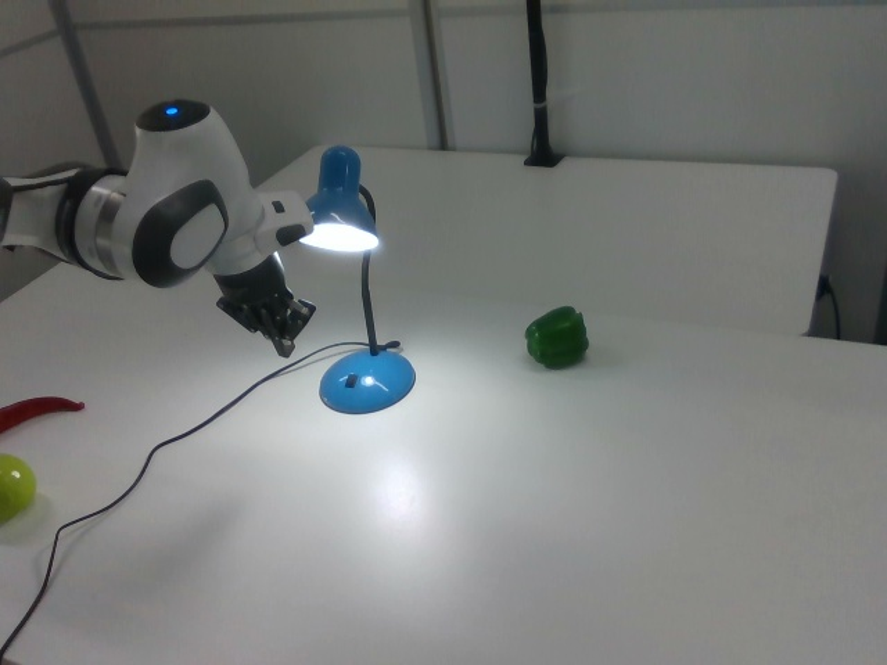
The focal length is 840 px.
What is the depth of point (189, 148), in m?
0.78
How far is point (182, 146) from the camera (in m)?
0.78
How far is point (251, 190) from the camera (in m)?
0.88
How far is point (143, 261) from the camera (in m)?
0.76
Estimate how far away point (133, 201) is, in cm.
76.2
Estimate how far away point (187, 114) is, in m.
0.79
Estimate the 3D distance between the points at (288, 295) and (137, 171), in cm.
24.8
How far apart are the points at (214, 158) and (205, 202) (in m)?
0.05
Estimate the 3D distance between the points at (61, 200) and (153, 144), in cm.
10.5
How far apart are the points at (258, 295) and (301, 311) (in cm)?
5.8
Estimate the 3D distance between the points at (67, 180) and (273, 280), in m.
0.24
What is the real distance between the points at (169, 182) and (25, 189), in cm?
12.9
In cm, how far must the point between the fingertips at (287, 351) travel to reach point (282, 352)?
1.6
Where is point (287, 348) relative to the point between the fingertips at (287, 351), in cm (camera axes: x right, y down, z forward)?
0.4, -0.4, -2.0
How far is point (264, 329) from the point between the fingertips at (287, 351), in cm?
5.7
